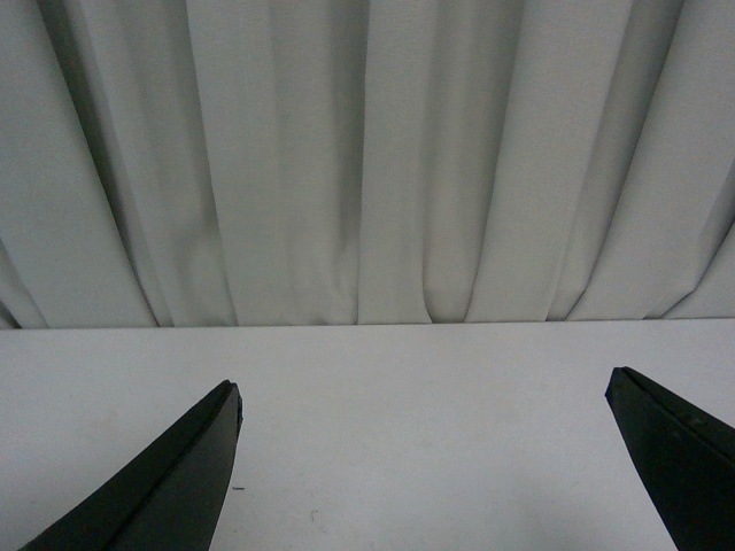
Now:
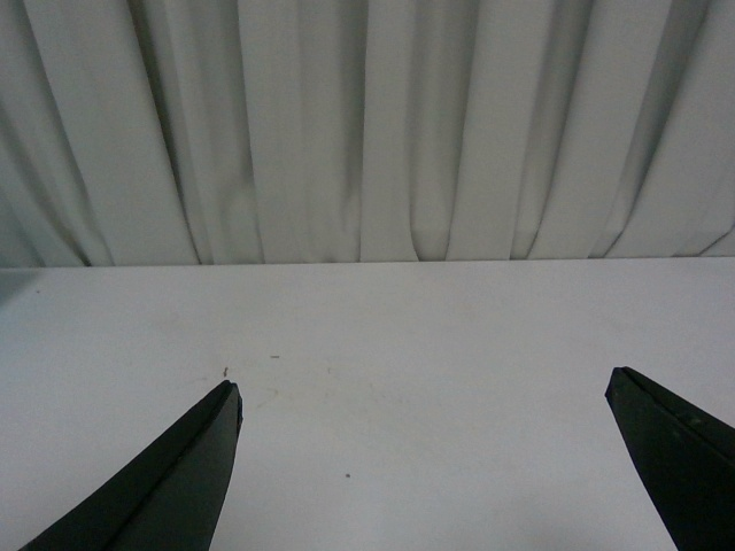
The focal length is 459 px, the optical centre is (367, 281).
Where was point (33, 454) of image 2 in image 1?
[32, 456]
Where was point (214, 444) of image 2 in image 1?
on the gripper
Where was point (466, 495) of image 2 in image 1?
[467, 497]
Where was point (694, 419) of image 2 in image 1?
on the gripper
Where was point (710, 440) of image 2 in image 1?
on the gripper
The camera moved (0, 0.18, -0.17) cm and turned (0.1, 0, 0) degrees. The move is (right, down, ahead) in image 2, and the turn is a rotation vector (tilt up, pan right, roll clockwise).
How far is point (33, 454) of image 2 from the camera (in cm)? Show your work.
Same point in image 1: (32, 456)
Lens distortion: small
With the camera's turn undone = (32, 456) rotated by (-0.1, 0, 0) degrees = (32, 457)
Shift in y = 457 − 454 = 3 px, too small to triangulate
Depth by eye ≈ 40.5 cm
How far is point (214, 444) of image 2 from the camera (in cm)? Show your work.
Same point in image 1: it moves with the camera, so can't triangulate
Depth by eye ≈ 8.8 cm
